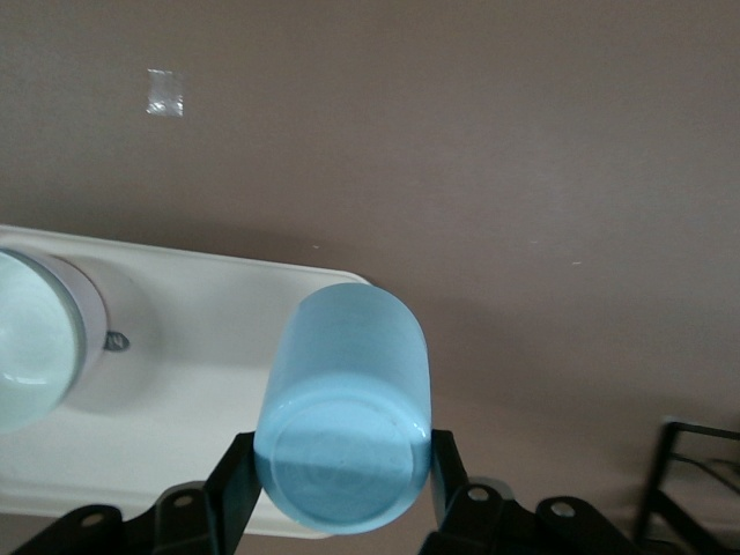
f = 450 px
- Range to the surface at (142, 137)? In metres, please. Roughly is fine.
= 0.31
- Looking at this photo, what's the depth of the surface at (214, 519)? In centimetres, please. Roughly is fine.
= 11
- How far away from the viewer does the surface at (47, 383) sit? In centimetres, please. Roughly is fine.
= 31
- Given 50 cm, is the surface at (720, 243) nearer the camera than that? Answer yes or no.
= yes
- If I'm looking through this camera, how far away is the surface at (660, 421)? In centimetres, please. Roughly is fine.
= 37
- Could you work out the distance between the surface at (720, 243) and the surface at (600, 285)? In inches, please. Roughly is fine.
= 4
